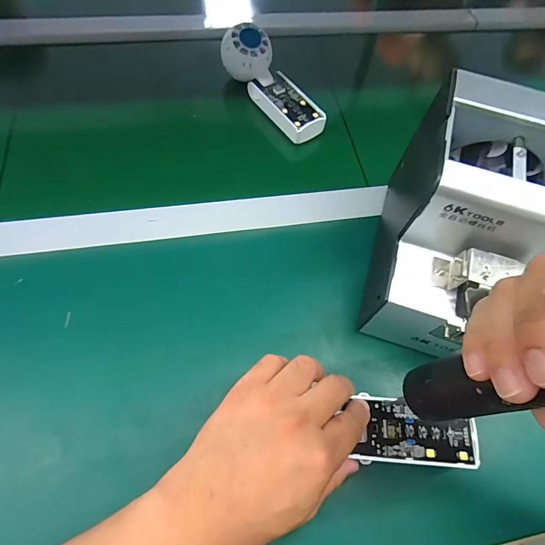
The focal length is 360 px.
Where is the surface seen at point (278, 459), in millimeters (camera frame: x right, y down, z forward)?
(3, 103, 200)

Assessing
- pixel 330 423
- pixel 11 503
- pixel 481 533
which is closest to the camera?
pixel 330 423

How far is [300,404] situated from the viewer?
22.1 centimetres

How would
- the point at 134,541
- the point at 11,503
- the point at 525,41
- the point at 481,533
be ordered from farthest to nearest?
the point at 525,41 > the point at 481,533 > the point at 11,503 > the point at 134,541

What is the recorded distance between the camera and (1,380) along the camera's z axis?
0.292 m

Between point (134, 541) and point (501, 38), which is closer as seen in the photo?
point (134, 541)

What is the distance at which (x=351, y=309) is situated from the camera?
1.132ft

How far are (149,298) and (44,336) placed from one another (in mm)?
92

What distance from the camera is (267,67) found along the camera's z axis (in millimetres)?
450

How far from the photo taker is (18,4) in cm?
107.0

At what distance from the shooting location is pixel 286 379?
23.4 cm

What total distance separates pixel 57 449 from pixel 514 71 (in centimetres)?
190.4

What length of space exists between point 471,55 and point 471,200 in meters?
1.585

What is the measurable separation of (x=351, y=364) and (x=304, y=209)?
0.180 metres

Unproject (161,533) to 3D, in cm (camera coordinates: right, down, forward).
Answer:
(-5.9, 13.8, 19.0)

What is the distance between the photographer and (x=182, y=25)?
0.862m

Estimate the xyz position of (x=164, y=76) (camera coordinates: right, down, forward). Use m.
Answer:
(-0.531, -0.959, 1.763)

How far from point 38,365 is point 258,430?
0.206 m

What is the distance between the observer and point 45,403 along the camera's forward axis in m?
0.288

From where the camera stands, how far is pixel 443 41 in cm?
141.5

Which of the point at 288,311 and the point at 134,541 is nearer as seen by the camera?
the point at 134,541

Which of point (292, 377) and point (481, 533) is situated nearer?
point (292, 377)

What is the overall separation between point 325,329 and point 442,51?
1587mm
